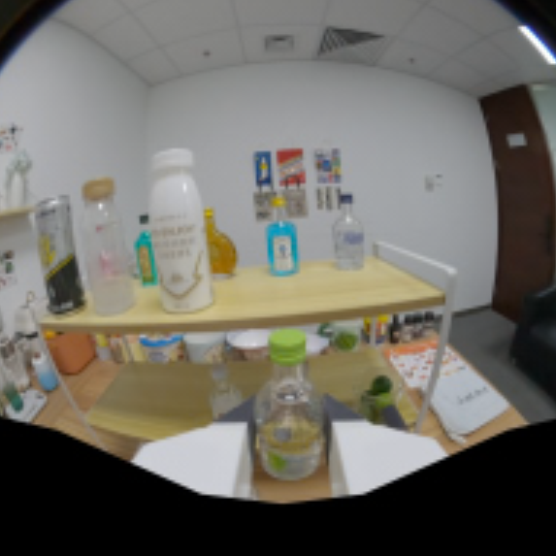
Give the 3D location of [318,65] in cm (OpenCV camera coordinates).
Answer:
(35.0, -188.4, 162.5)

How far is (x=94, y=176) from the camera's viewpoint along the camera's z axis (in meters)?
1.157

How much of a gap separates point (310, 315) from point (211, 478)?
0.510 ft

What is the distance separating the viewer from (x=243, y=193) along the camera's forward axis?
1.924 meters

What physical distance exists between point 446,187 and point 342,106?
48.56 inches

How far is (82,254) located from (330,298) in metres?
1.447

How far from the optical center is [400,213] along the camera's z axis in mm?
1982

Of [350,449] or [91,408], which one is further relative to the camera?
[91,408]

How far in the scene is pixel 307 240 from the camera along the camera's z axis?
2.030 m

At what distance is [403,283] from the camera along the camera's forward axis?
0.244 meters

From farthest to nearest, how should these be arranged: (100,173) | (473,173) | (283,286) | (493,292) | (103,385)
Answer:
(493,292) → (473,173) → (100,173) → (103,385) → (283,286)

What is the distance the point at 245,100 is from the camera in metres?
1.720

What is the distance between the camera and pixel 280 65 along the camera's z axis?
1.627m

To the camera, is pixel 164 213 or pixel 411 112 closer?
pixel 164 213

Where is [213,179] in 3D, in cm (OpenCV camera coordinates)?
(-51.6, -79.2, 188.8)

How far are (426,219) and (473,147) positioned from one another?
1.131 metres

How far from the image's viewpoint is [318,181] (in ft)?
6.272

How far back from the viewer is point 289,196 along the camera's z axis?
6.359 ft

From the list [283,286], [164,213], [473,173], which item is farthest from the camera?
[473,173]

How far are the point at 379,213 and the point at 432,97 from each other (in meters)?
1.474

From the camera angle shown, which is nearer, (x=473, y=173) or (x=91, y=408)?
(x=91, y=408)

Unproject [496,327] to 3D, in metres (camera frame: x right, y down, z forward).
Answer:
(2.260, 0.525, 1.851)

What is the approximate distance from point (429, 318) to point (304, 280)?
60.6 centimetres
